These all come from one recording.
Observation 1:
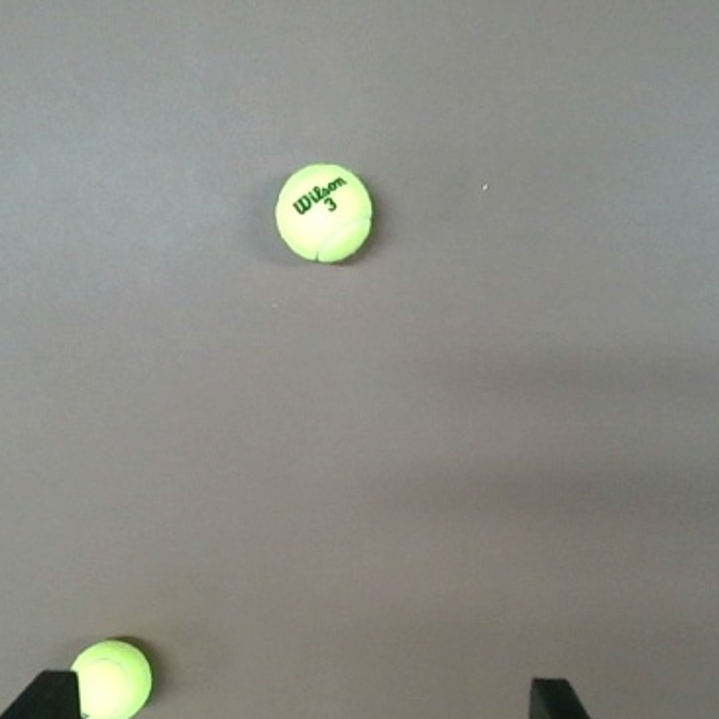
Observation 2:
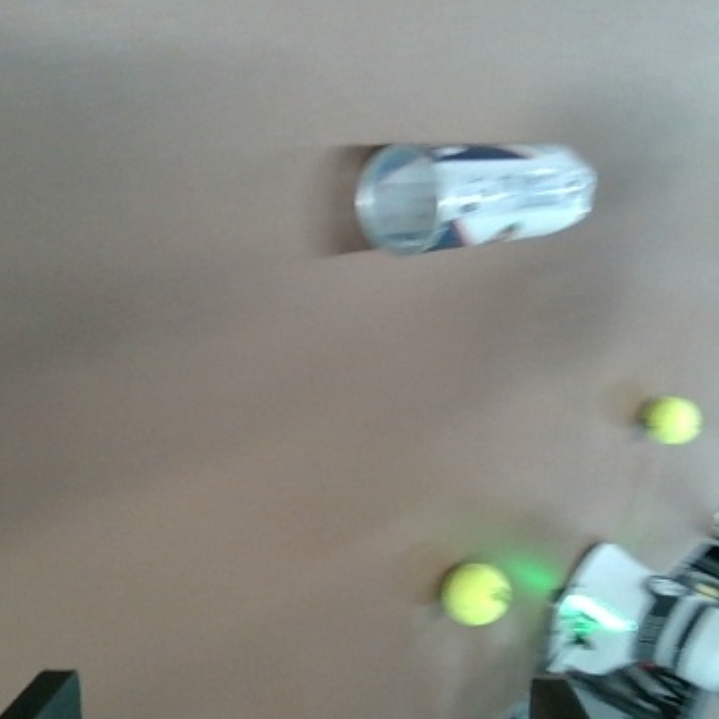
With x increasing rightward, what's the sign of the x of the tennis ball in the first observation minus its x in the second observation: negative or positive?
negative
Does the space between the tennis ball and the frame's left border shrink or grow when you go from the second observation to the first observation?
shrink
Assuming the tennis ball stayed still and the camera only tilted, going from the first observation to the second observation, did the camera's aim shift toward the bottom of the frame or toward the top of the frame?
toward the top of the frame
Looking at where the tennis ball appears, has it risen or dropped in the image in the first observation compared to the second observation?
risen
